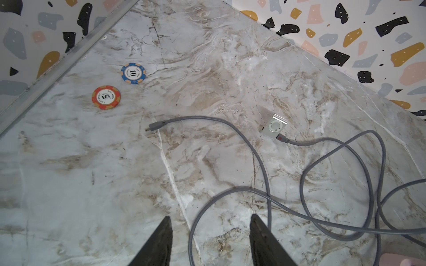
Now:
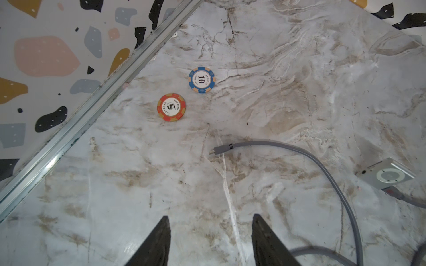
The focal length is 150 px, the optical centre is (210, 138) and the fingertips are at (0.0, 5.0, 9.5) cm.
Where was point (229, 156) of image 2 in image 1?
[164, 131]
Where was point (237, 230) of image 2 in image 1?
[175, 187]
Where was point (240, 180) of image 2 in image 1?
[175, 148]
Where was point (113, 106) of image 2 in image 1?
[44, 100]
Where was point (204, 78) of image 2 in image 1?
[135, 72]
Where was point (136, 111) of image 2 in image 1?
[70, 104]
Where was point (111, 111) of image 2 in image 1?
[42, 105]
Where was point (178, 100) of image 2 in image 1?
[112, 91]
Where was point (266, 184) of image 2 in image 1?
[196, 148]
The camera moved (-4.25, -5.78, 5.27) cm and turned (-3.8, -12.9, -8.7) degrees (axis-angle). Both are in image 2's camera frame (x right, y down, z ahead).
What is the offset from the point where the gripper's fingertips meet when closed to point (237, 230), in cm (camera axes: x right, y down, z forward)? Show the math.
Match in image 1: (175, 187)
Lens distortion: small
Without the rotation = (175, 187) rotated by (3.8, 12.9, 8.7) degrees = (204, 172)
Disparity in y = 172 - 230 = -58 px
Pixels from centre = 172 - 138 = 34 px
Depth = (focal length * move down - pixels from centre * move ahead) / disparity = (150 * (-5.78) - 34 * 5.27) / (-58) = (-867 - 179.18) / (-58) = -1046.18 / (-58) = 18.0 cm
Right of the camera ≈ 3.2 cm
Down from the camera ≈ 10.4 cm
Offset = (right, down, depth) - fingertips = (3.2, 10.4, 18.0) - (0.0, 5.0, 9.5) = (3.2, 5.4, 8.5) cm
Between the fingers? no
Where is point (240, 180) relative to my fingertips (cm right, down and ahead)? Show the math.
Match in image 1: (175, 148)
Lens distortion: small
Without the rotation = (175, 148) rotated by (3.8, 12.9, 8.7) degrees = (209, 135)
Disparity in y = 135 - 180 = -45 px
Pixels from centre = 135 - 138 = -3 px
Depth = (focal length * move down - pixels from centre * move ahead) / disparity = (150 * (-5.78) - (-3) * 5.27) / (-45) = (-867 - (-15.81)) / (-45) = -851.19 / (-45) = 18.9 cm
Right of the camera ≈ 3.8 cm
Down from the camera ≈ 5.1 cm
Offset = (right, down, depth) - fingertips = (3.8, 5.1, 18.9) - (0.0, 5.0, 9.5) = (3.8, 0.1, 9.4) cm
Between the fingers? no
